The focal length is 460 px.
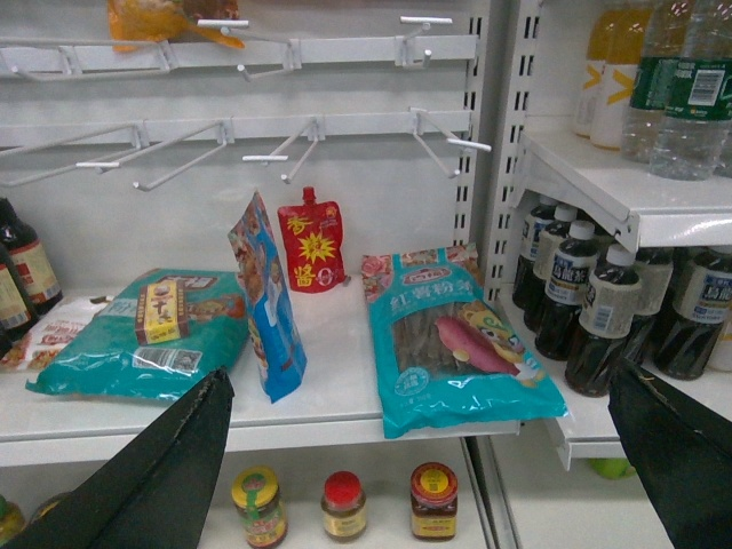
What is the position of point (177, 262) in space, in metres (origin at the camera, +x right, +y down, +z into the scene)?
(-0.338, -0.041, 0.787)

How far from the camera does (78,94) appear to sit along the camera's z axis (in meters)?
0.64

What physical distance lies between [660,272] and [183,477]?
0.65 meters

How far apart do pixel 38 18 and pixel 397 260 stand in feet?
1.97

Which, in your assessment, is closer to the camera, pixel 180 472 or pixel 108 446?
pixel 180 472

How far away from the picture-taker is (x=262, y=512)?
25.30 inches

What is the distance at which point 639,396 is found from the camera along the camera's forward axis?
0.295 ft

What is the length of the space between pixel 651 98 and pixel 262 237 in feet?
1.53

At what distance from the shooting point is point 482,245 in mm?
848

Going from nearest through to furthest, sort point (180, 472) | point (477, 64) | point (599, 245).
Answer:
point (180, 472), point (599, 245), point (477, 64)

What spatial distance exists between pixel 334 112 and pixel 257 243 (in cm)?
28.0

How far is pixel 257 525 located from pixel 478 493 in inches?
14.59

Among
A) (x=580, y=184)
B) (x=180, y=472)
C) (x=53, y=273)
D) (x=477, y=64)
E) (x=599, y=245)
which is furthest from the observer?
(x=53, y=273)

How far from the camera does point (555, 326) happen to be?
26.34 inches

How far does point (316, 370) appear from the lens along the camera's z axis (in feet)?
1.96

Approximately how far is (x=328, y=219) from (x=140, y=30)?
34.5cm

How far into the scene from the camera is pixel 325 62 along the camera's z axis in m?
0.62

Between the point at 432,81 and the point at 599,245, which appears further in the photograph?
the point at 432,81

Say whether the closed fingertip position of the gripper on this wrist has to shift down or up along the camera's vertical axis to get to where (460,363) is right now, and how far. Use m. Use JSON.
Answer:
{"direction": "down", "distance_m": 0.068}

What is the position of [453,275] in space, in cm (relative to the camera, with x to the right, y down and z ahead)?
(12.2, -1.7, 71.5)

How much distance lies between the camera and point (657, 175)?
1.653ft

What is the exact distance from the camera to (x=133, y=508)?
0.209 feet

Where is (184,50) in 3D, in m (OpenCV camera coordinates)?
(-0.247, -0.306, 0.591)

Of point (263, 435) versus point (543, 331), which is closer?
point (263, 435)

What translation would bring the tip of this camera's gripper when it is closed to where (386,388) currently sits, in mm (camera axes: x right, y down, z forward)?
(4, 98, 440)

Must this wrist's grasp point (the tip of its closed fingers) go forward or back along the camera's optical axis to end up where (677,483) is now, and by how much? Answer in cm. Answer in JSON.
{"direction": "back", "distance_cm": 1.8}

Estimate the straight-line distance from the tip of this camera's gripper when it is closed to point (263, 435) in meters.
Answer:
0.47
